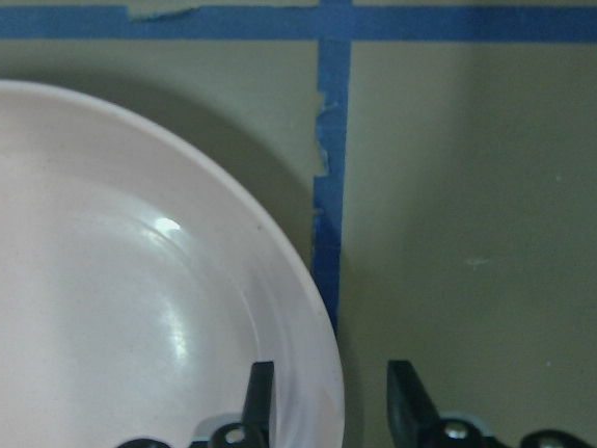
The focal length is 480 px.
### The point at (538, 347) or the point at (402, 403), which one's closer?
the point at (402, 403)

### Checking: how far is the point at (254, 127) from my camera right now?
0.155 m

### What's the range from the camera to the point at (193, 12)?
0.147 m

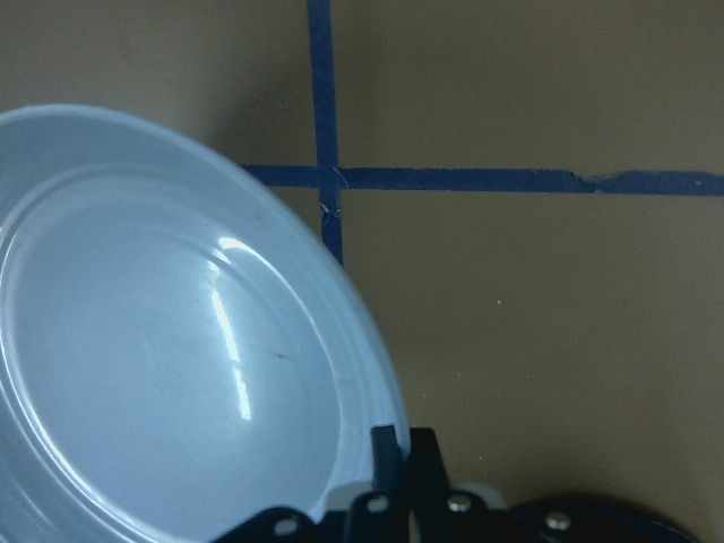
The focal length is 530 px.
### Checking: how far is the point at (213, 89) from my camera right now?
0.238 m

### What's the range from the camera to the point at (591, 353)?
0.244 m

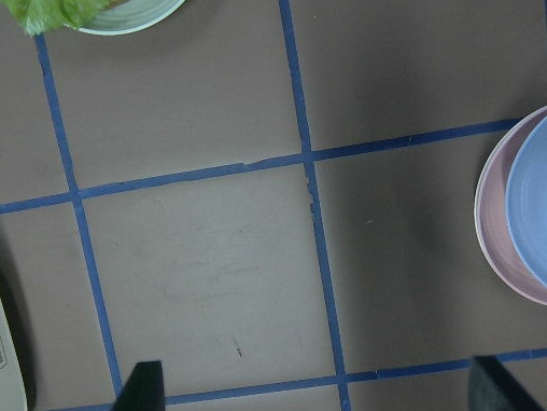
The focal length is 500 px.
### Checking: how far is the point at (314, 90) from my camera right now?
0.483 m

### What's the range from the camera to the point at (337, 289)?
0.518 m

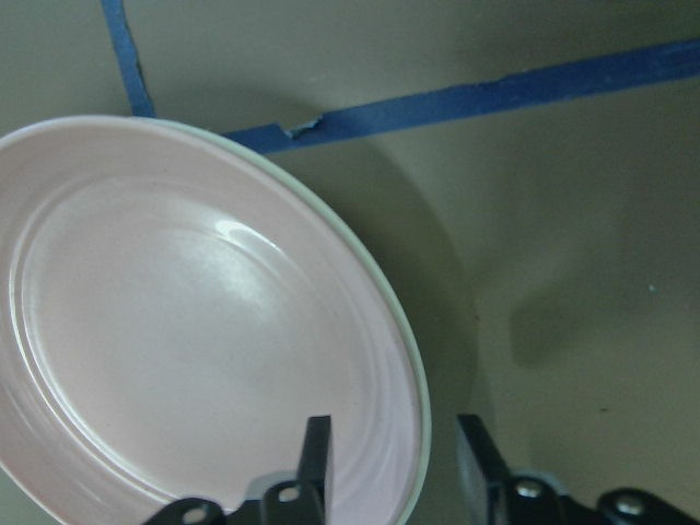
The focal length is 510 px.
### Checking: how far is the point at (420, 377) from my camera right now?
0.164 m

### What's the range from the camera to the point at (638, 419)?
0.170 m

